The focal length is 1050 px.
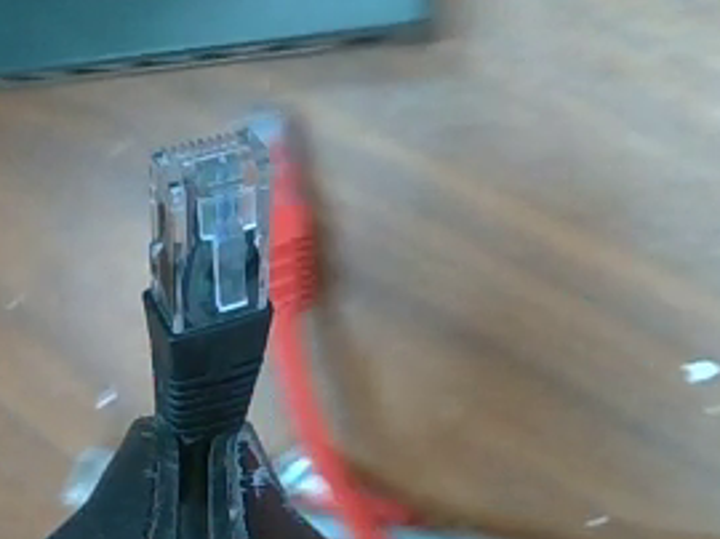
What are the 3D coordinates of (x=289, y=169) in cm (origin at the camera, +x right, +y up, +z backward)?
(-1.5, 2.1, -21.9)

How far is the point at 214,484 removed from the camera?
116 millimetres

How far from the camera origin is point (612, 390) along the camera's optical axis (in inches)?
8.54

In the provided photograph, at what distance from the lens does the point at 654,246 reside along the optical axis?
8.41 inches

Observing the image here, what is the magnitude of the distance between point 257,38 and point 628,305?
0.292 ft

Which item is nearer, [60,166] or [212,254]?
[212,254]

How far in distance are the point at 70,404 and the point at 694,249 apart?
0.139 m

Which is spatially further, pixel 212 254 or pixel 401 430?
pixel 401 430

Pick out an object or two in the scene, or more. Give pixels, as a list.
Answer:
- clear plug [209,225]

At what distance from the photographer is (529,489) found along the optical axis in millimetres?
221

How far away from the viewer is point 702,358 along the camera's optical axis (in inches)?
8.39

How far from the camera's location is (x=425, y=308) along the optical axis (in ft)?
0.732

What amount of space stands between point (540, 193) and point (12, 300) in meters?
0.123

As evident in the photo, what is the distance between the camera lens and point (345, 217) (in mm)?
225

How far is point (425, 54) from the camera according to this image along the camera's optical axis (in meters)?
0.219

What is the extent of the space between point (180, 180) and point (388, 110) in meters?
0.122

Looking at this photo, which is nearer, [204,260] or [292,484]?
[204,260]

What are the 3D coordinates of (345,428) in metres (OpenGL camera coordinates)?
(-0.004, -0.034, -0.228)
